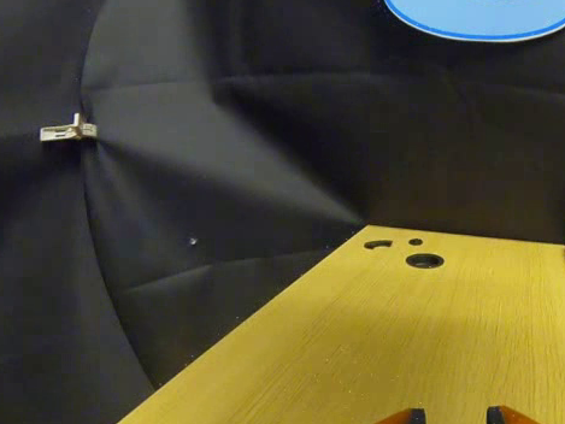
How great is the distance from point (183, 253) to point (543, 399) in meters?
0.627

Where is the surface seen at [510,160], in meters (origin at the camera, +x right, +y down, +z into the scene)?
(0.340, -0.096, 0.520)

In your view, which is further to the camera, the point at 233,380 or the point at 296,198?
the point at 296,198

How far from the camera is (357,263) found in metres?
0.581

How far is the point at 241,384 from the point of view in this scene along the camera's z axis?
299 millimetres

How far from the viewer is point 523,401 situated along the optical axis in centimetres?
22.5

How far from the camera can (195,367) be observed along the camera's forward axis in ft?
1.074

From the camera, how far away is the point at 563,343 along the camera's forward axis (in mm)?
290

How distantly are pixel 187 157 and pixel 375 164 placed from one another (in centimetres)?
33.6

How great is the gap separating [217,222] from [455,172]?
43.3 cm

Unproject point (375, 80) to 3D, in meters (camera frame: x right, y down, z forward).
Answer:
(0.127, -0.232, 0.565)

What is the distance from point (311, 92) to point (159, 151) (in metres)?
0.287

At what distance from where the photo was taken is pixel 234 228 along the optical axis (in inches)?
28.90

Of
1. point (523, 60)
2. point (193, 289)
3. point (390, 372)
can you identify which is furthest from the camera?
point (193, 289)

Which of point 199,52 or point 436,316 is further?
point 199,52

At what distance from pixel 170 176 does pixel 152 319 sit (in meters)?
0.290

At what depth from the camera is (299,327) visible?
0.396m

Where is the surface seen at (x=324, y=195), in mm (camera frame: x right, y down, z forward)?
(78, -34, 731)

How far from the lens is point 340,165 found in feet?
2.230

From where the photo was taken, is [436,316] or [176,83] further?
[176,83]

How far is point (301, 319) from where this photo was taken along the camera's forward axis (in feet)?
1.345

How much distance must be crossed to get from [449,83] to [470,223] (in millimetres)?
279

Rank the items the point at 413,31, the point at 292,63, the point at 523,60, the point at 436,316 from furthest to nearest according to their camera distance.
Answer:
the point at 292,63
the point at 413,31
the point at 523,60
the point at 436,316
